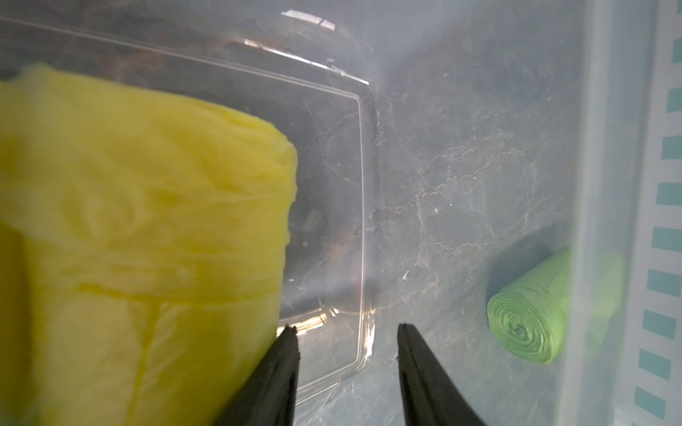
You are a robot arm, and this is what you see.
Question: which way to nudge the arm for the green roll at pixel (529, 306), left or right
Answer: Right.

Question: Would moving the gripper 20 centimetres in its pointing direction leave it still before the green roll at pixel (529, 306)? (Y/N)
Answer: N.

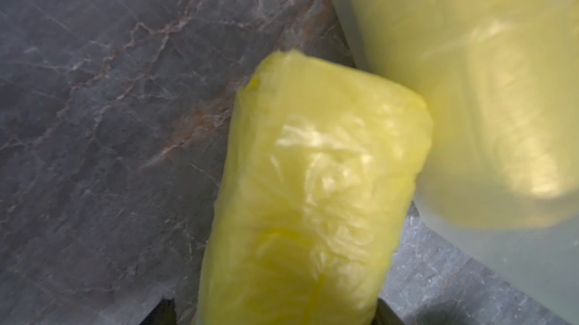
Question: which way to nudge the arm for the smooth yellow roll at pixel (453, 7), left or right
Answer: Right.

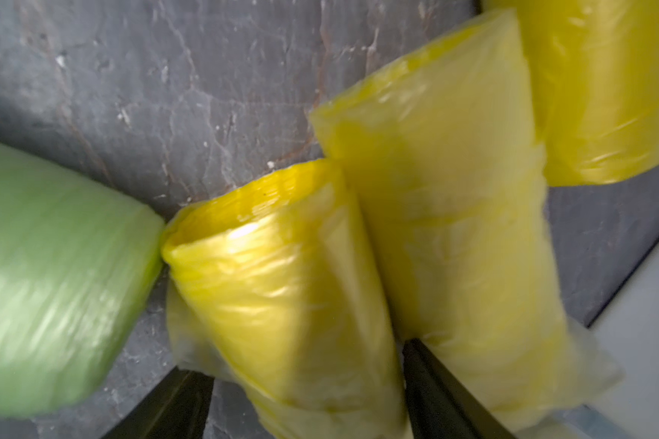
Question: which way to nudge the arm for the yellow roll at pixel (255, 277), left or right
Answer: Left.

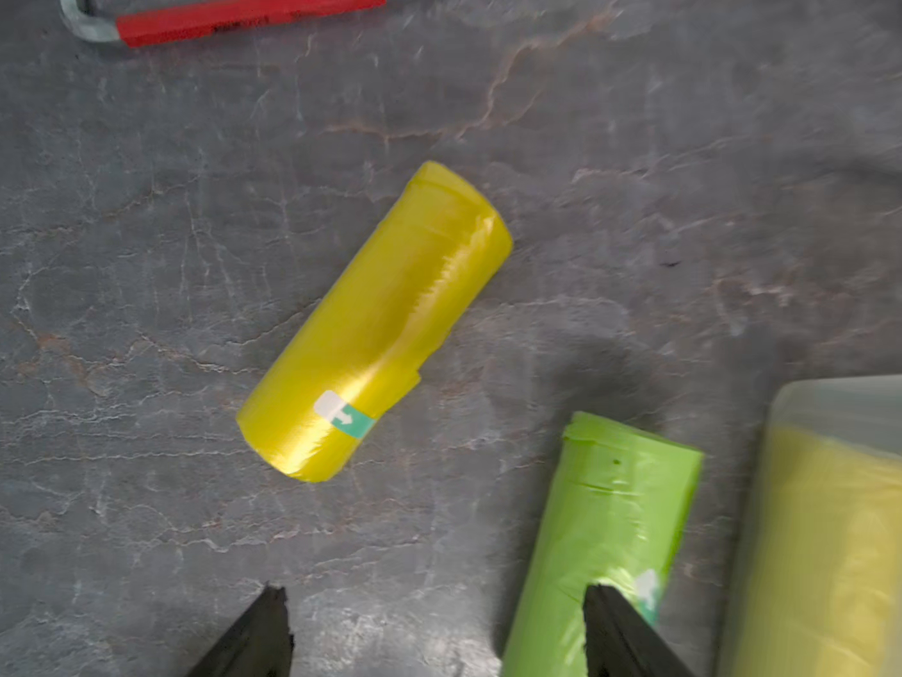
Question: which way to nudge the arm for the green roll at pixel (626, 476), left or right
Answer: Right.

